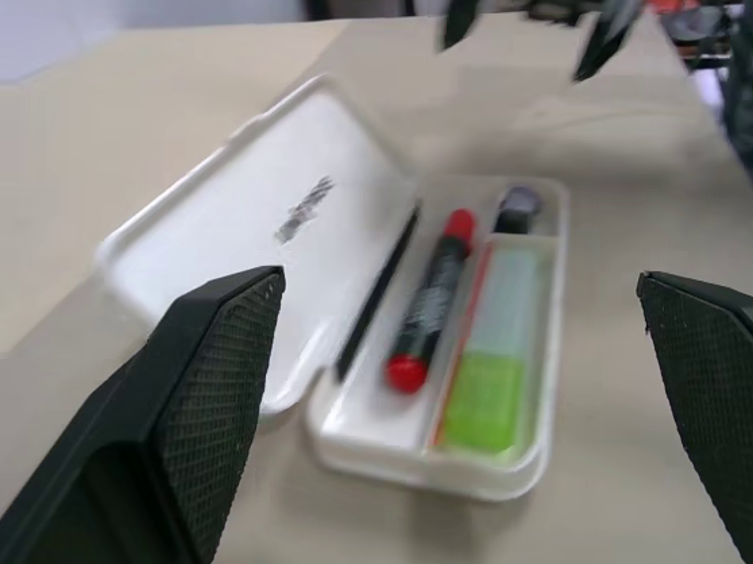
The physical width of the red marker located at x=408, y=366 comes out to 1.7 cm.
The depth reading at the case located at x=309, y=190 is 25.4 cm.
